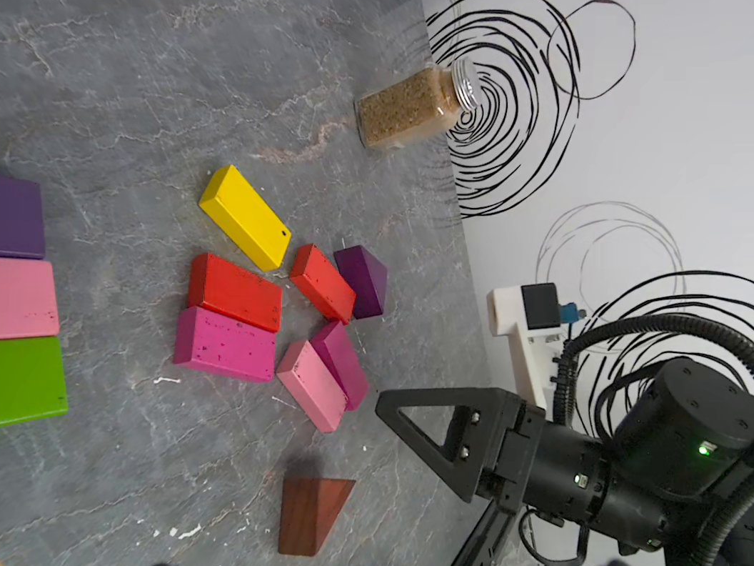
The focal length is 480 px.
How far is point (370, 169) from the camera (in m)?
0.484
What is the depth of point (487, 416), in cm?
29.4
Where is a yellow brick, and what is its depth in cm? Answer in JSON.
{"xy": [229, 203], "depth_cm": 28.7}
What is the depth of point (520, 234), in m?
0.737
